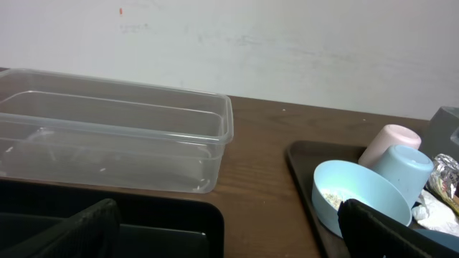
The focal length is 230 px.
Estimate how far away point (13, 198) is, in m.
0.240
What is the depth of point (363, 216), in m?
0.079
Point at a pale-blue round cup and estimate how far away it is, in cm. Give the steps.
Pixel: (404, 165)
Edge pixels: (393, 184), (423, 154)
Span in pixels = √((423 − 393)² + (184 − 154)²) = 42 px
True span ≈ 6.0 cm
Depth = focal length × true span / span in pixels = 230 × 6.0 / 42 = 32.9 cm
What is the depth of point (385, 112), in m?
0.673
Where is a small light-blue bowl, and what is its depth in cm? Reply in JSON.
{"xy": [343, 178], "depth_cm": 35.1}
